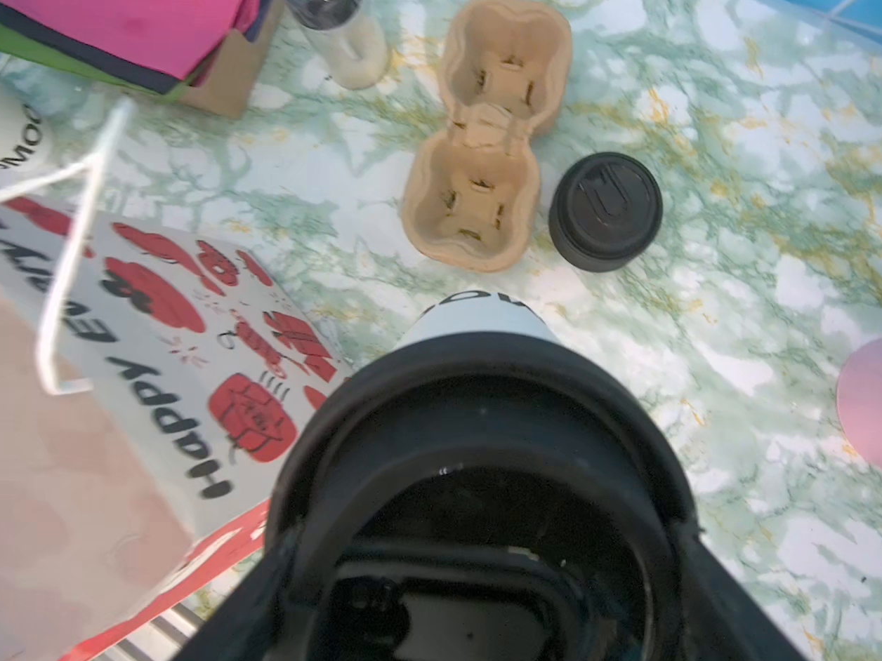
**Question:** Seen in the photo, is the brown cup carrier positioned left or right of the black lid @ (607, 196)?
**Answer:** Left

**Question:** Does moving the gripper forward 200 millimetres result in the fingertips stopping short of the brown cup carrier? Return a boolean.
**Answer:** True

